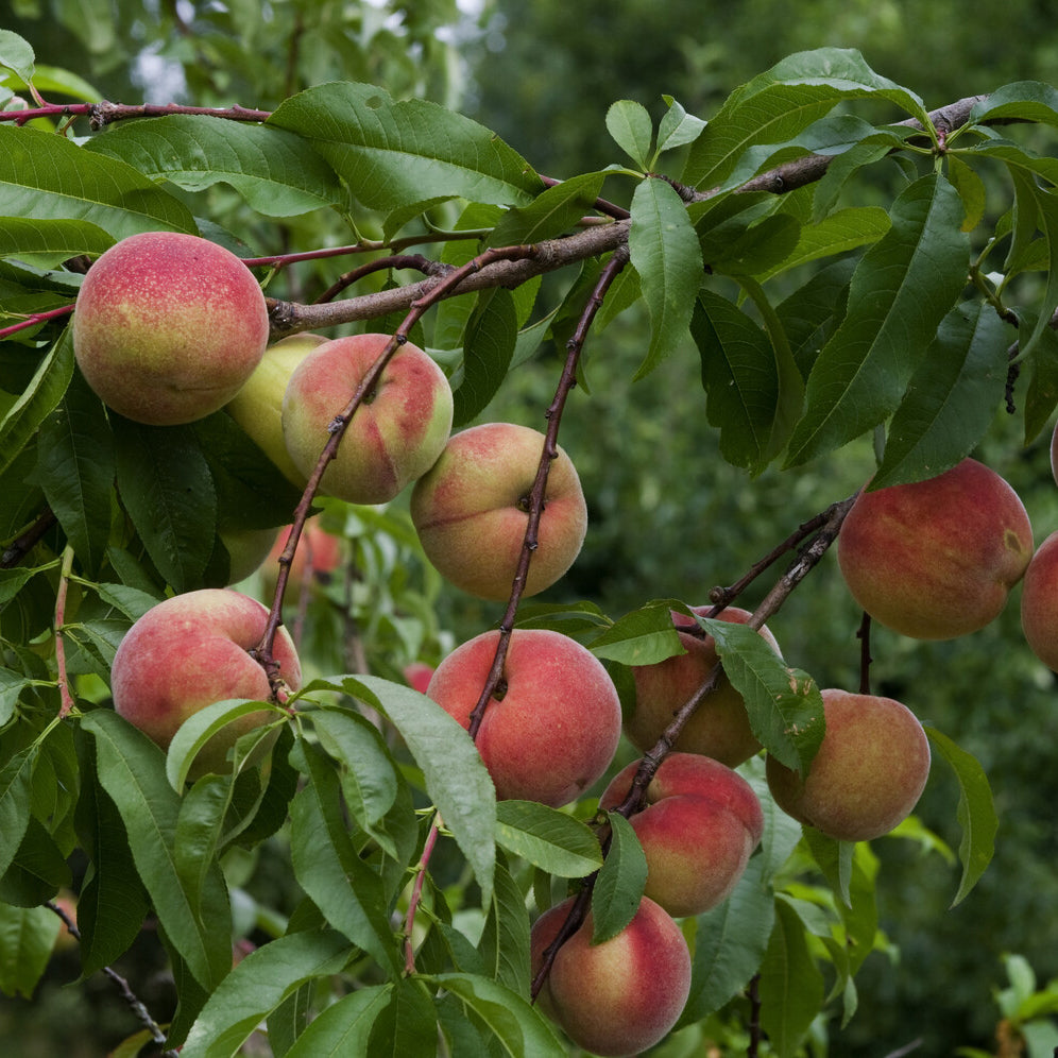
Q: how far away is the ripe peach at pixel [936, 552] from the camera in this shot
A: 28.6 in.
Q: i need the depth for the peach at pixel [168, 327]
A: 25.4 in.
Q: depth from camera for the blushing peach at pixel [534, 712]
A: 26.1 in.
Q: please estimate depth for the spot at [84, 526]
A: 26.7 in.
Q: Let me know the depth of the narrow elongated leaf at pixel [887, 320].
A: 25.5 in.
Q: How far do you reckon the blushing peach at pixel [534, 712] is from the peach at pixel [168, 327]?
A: 7.2 in.
